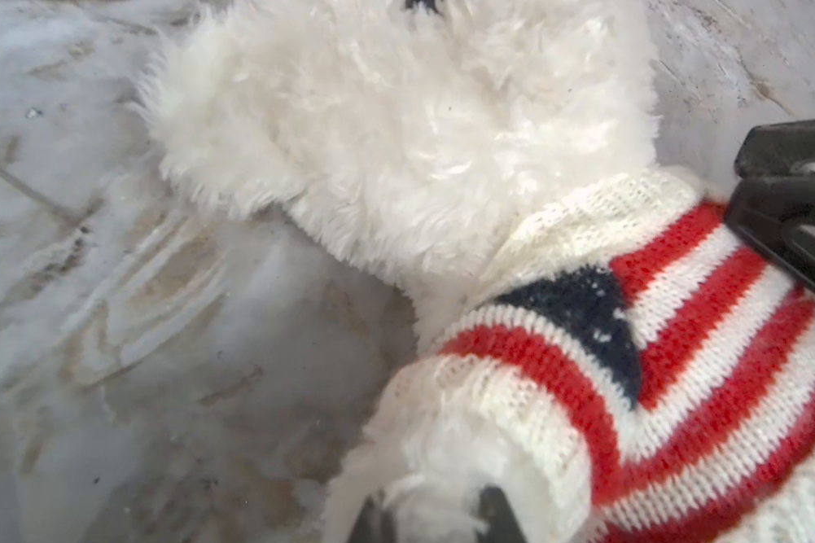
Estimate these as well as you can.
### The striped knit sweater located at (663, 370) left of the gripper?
No.

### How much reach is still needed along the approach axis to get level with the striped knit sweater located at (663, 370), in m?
0.031m.

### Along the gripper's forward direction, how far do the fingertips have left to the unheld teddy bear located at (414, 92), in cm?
8.1cm.

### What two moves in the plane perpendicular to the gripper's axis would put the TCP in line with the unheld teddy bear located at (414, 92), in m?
Left 0.004m / up 0.050m.

